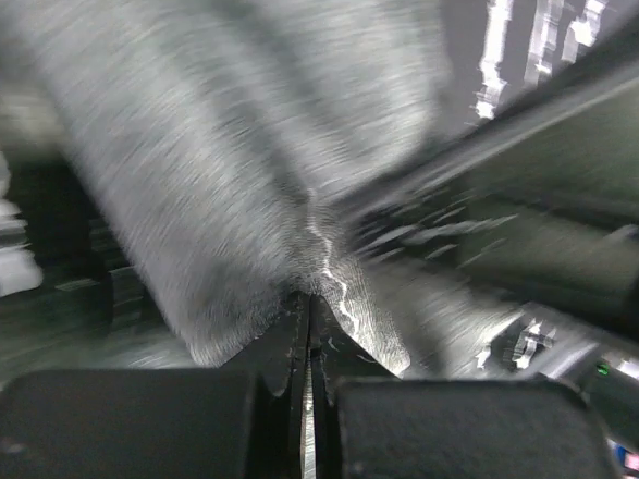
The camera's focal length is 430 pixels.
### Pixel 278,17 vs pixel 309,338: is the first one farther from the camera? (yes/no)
Yes.

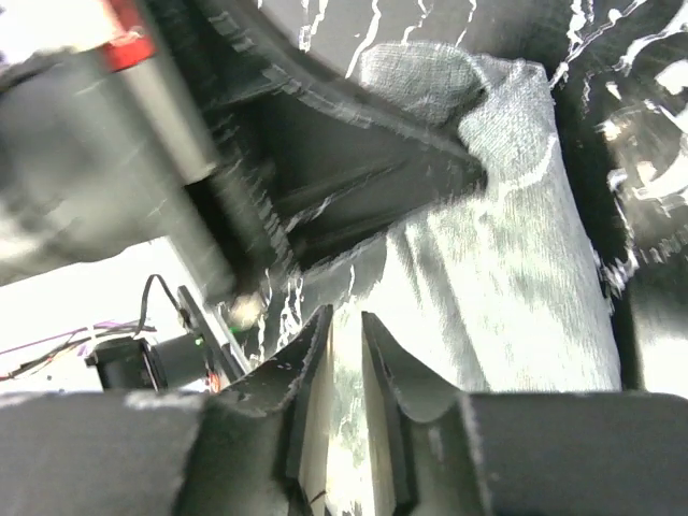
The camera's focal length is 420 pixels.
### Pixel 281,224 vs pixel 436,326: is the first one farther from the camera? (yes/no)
No.

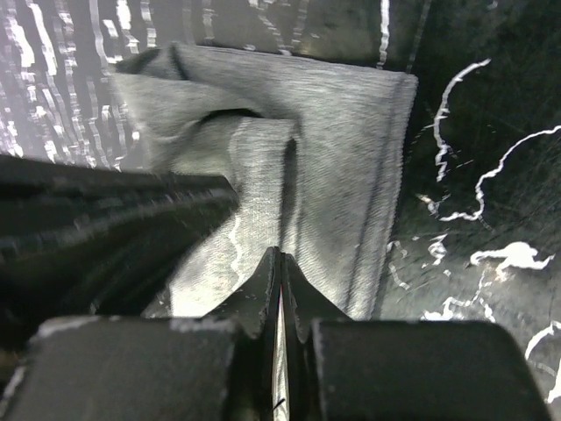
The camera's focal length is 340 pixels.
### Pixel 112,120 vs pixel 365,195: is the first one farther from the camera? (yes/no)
Yes.

